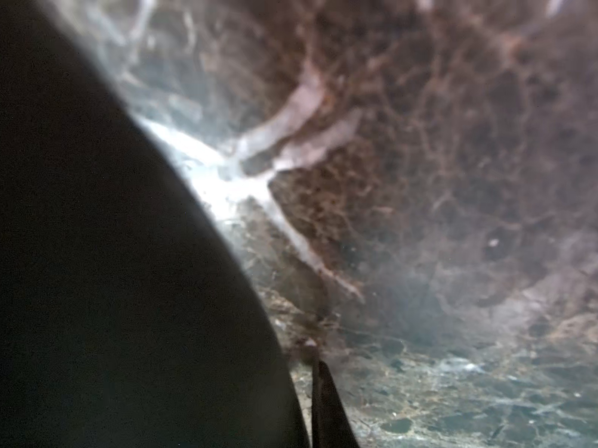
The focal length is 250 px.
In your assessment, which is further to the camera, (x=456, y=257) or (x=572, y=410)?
(x=572, y=410)

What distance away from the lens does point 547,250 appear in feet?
0.213

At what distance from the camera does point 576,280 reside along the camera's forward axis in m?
0.070

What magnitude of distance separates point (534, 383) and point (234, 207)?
0.132 metres

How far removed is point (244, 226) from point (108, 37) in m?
0.042

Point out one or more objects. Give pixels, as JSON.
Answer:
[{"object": "strap", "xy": [96, 271]}]

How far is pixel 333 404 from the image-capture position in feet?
0.228

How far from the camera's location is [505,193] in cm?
5.7

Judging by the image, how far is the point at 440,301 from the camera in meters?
0.077

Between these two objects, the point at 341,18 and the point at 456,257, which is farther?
the point at 456,257

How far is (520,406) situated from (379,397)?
2.43 inches

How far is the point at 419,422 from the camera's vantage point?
0.124 m

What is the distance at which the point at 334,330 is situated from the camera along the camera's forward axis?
87mm

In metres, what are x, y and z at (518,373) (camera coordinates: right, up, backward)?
(0.085, -0.054, -0.096)

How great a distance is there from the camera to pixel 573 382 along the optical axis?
9.8cm

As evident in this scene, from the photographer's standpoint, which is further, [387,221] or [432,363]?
[432,363]

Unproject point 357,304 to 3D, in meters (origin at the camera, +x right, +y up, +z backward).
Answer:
(0.018, -0.024, -0.079)

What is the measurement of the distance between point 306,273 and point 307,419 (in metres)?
0.091
